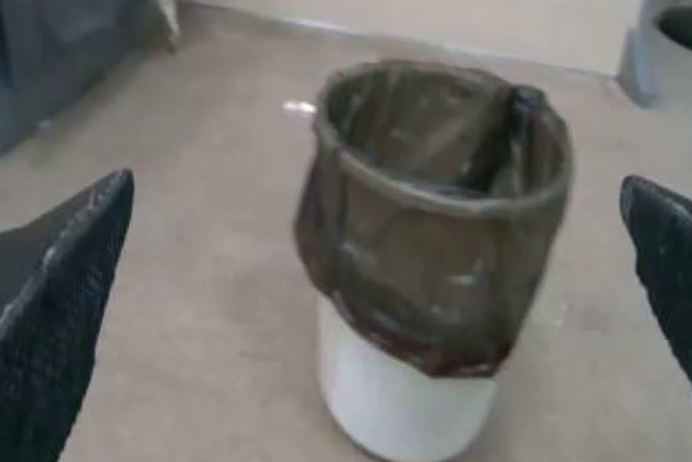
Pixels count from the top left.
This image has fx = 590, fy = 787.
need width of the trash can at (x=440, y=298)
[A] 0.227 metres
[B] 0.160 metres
A
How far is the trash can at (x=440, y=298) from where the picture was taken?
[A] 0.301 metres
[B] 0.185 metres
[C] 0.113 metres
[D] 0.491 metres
D
